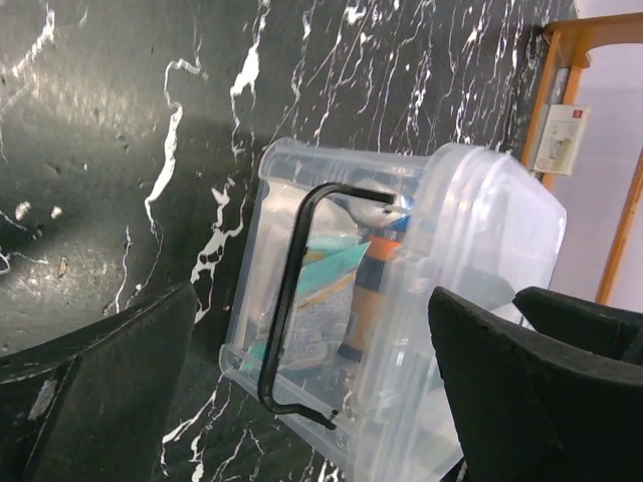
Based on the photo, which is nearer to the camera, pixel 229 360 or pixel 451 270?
pixel 451 270

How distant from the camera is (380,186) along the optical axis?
0.195 metres

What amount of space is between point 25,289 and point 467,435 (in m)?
0.173

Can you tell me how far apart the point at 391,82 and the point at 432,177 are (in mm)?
188

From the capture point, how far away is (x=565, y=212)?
0.926ft

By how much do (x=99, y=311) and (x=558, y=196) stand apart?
2.570ft

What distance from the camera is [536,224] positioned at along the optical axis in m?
0.239

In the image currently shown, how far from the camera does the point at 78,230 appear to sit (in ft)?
0.556

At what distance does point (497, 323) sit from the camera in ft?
0.337

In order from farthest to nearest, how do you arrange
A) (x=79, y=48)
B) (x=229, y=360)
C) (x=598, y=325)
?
(x=229, y=360)
(x=598, y=325)
(x=79, y=48)

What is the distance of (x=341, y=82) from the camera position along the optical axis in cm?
27.1

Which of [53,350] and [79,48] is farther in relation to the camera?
[79,48]

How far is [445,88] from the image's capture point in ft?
1.258

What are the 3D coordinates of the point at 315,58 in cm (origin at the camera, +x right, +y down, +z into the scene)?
(0.1, -11.7, 24.8)

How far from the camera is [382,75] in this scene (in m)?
0.304

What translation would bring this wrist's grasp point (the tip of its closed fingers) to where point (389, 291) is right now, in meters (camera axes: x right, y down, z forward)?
(0.031, 0.000, 0.004)

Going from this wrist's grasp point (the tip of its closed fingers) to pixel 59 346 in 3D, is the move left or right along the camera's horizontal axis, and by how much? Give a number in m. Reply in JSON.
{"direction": "left", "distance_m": 0.054}

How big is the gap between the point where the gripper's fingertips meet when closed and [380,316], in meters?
0.030

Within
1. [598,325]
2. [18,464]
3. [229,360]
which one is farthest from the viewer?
[229,360]

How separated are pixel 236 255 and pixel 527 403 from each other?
0.186m

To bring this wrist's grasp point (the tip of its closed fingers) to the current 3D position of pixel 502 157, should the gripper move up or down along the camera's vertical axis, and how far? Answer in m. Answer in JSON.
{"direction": "up", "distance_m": 0.055}

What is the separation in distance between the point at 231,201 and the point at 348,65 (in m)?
0.130

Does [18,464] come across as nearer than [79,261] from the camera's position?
Yes

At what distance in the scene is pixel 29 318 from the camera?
164 millimetres

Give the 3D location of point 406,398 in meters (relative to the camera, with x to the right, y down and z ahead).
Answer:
(0.037, 0.063, 0.160)

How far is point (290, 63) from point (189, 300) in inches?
6.28

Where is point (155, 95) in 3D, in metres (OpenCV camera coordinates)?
(-0.073, -0.068, 0.180)
